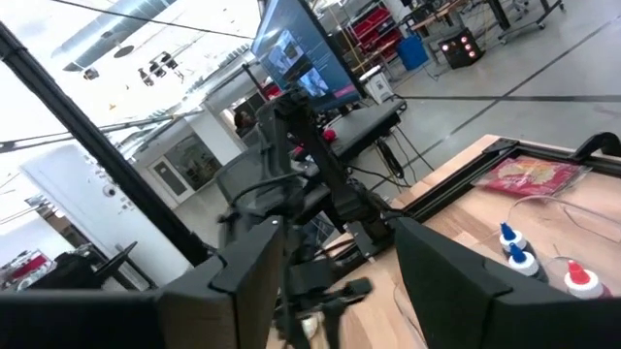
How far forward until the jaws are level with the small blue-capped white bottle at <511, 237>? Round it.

26 cm along the approach axis.

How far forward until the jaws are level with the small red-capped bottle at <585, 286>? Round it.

16 cm along the approach axis.

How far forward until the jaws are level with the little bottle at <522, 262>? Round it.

22 cm along the approach axis.

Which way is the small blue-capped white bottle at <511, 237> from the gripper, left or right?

The answer is right.

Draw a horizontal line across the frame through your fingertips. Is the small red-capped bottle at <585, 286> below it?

Yes.

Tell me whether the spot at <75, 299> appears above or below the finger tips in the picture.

The spot at <75, 299> appears below the finger tips in the picture.

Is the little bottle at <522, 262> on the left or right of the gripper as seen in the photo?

Going by the photo, right.

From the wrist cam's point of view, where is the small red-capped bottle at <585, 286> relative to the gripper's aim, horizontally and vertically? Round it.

Translate 26 cm right and 16 cm down.

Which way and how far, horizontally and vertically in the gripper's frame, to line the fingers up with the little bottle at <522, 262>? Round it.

It's 24 cm right and 17 cm down.

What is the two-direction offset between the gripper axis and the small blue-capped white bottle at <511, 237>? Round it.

It's 25 cm right and 16 cm down.

